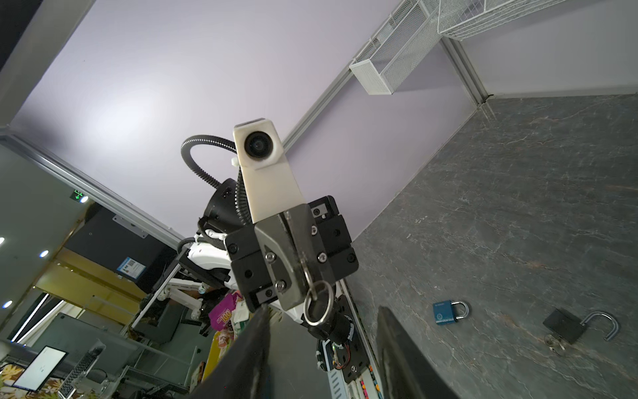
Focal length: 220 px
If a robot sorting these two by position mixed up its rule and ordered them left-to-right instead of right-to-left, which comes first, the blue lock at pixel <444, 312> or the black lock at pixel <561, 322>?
the blue lock
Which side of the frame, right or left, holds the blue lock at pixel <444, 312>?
right
